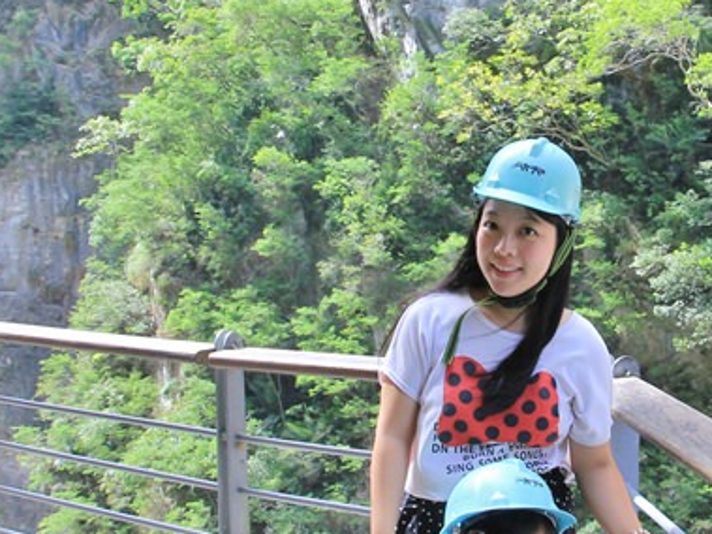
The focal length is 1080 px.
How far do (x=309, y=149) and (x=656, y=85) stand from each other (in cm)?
593

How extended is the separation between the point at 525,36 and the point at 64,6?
57.0ft

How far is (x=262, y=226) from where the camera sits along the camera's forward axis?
17865mm

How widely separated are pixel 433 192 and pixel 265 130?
371cm

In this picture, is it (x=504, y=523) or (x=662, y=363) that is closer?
(x=504, y=523)

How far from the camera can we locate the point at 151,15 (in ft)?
89.9

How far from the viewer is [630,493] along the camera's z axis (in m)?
1.96

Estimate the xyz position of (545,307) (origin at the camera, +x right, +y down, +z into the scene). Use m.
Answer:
(0.30, 0.06, 1.67)

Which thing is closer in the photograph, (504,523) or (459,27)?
(504,523)

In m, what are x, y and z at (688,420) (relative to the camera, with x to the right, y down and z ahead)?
(0.62, 0.29, 1.96)

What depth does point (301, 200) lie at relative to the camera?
17.3m

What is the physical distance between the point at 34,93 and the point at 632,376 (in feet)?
90.3

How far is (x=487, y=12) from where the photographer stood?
16.1m

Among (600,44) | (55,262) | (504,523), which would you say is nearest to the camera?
(504,523)

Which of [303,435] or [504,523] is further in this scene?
[303,435]

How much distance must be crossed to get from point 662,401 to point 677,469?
1213 centimetres

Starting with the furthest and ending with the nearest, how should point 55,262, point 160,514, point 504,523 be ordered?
point 55,262 → point 160,514 → point 504,523

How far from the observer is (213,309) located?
17178 millimetres

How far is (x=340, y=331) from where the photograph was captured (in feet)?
52.7

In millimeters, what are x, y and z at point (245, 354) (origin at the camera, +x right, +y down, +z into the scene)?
(-265, 216, 2771)

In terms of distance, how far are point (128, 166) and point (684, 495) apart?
457 inches

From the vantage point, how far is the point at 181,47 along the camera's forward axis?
18.8 metres

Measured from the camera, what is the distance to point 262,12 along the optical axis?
18549 millimetres
